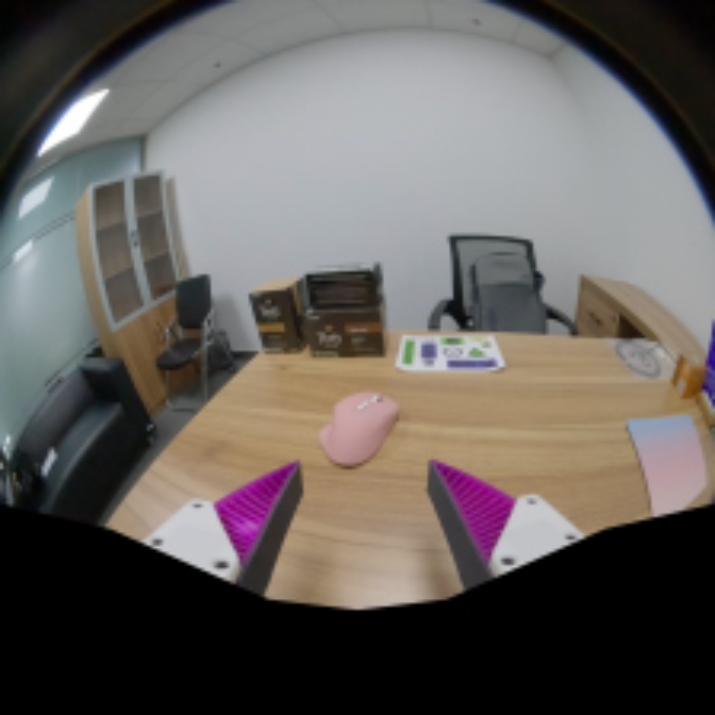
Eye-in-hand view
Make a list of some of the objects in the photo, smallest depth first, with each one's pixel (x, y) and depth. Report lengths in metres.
1. pink computer mouse: [362, 422], 0.339 m
2. black box: [339, 285], 0.495 m
3. brown cardboard box: [349, 330], 0.520 m
4. white sticker sheet: [438, 352], 0.524 m
5. brown cardboard box: [276, 304], 0.547 m
6. black chair: [496, 282], 1.017 m
7. black chair: [193, 295], 1.774 m

